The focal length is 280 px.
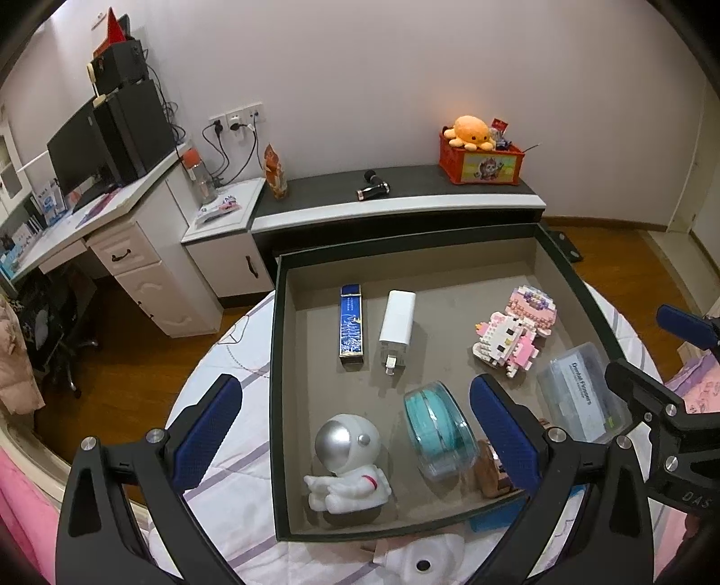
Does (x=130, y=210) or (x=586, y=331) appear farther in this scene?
(x=130, y=210)

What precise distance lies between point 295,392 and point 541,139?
154.5 cm

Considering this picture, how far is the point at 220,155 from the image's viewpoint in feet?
3.324

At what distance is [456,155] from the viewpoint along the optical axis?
92.3 centimetres

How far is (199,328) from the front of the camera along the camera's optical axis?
1.110m

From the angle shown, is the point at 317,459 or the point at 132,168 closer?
the point at 317,459

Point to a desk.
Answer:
(112, 218)

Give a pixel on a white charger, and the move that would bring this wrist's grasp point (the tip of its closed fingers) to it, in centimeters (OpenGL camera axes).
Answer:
[397,317], offset (3.4, 1.9, -8.1)

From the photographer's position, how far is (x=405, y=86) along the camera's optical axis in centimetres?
86.8

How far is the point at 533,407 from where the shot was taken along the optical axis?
184 millimetres

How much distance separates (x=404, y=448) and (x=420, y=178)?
1077 mm

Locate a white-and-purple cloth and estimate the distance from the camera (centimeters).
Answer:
[225,472], 17.7 centimeters

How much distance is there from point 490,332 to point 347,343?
0.119 m

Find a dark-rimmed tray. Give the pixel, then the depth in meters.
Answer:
(276, 360), 0.190 meters

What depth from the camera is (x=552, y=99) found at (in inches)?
32.12

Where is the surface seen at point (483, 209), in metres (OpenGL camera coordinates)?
(0.485, 0.326, -0.923)

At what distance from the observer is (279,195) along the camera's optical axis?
103.9 cm

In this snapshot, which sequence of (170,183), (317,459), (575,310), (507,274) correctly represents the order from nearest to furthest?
(317,459), (575,310), (507,274), (170,183)

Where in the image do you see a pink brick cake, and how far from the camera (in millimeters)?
(533, 308), 214 millimeters

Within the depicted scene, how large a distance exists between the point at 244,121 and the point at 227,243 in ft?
1.735

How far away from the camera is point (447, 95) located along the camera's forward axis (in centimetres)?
89.0

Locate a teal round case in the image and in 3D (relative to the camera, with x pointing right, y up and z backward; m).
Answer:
(438, 429), at (0.051, -0.080, -0.148)

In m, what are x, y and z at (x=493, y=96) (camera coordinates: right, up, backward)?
(0.620, 0.883, -0.869)
